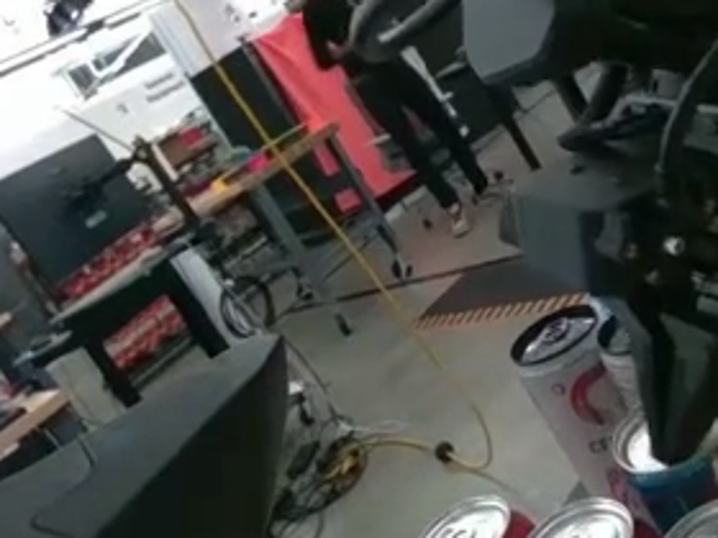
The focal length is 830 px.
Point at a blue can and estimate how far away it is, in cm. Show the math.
Location: (678, 488)
Edges: (622, 470), (716, 476)
Apparent span = √((716 - 622)² + (476 - 470)²) = 94 px
Actual span ≈ 3.9 cm
Depth = focal length · actual span / apparent span = 830 · 3.9 / 94 = 34.4 cm
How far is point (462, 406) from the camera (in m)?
2.951
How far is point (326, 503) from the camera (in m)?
2.866
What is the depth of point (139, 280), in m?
3.263
